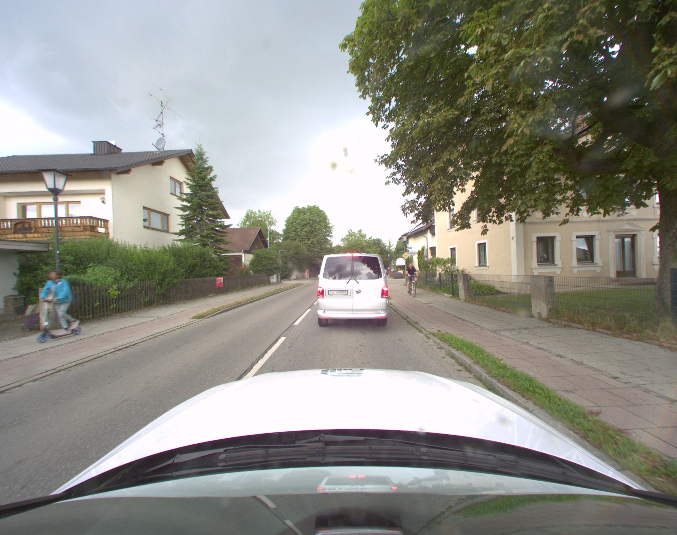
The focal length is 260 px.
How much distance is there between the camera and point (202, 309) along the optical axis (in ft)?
33.5

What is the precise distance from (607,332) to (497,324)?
75.2 inches

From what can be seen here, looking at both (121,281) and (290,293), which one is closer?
(121,281)

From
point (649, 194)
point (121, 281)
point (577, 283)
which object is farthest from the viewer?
point (577, 283)

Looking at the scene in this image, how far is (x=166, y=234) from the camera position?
18.2 meters

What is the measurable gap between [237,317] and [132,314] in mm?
3897

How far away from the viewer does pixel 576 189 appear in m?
7.79

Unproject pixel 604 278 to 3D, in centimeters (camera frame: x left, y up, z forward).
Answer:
(-1297, -52, 1290)

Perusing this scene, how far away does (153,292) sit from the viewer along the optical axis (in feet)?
35.6

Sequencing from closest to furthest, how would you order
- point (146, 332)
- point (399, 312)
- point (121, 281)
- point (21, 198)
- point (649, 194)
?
point (649, 194) < point (146, 332) < point (399, 312) < point (121, 281) < point (21, 198)

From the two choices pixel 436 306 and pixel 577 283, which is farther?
pixel 577 283

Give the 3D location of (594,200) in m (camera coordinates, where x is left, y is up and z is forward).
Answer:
(-5.13, 1.34, 5.31)

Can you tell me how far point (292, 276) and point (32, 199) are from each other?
87.2ft

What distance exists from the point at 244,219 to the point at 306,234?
11.4m

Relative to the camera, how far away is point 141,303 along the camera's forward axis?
10.1 meters

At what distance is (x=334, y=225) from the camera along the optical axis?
186ft

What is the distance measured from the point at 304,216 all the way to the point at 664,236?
163ft

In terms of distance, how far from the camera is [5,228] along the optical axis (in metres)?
13.1

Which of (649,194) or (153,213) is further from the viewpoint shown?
(153,213)

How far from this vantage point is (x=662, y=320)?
4.71m

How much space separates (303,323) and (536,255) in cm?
1193

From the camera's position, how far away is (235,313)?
9645mm

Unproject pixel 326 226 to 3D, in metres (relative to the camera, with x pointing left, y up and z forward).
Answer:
(2.53, 8.27, 54.10)
